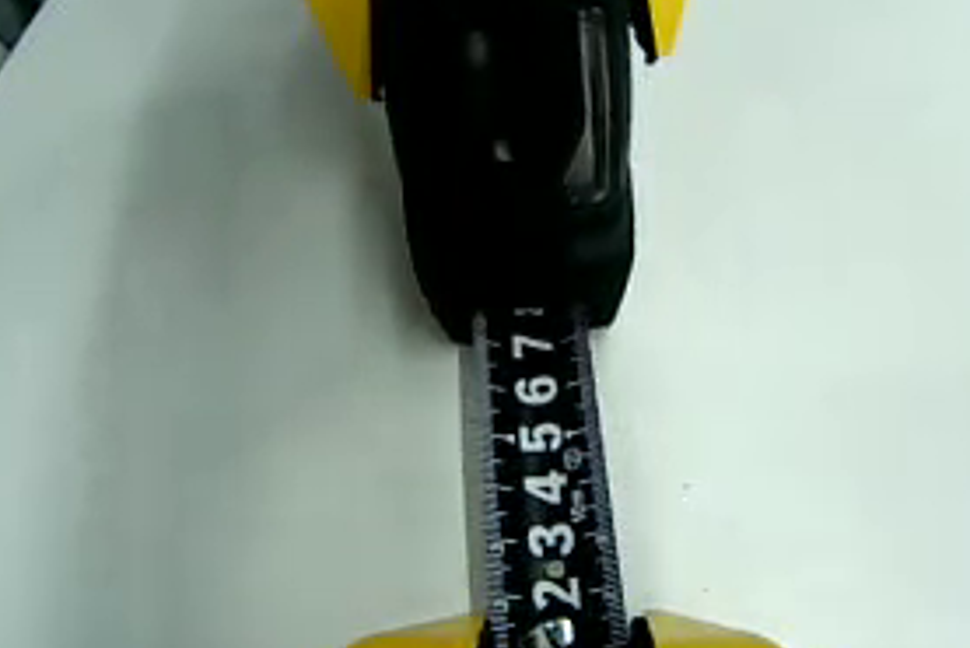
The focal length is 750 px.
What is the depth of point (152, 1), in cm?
25.9
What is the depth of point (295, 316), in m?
0.167
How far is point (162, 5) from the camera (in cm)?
25.5
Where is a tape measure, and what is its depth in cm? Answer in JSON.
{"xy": [558, 621], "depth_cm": 11.3}
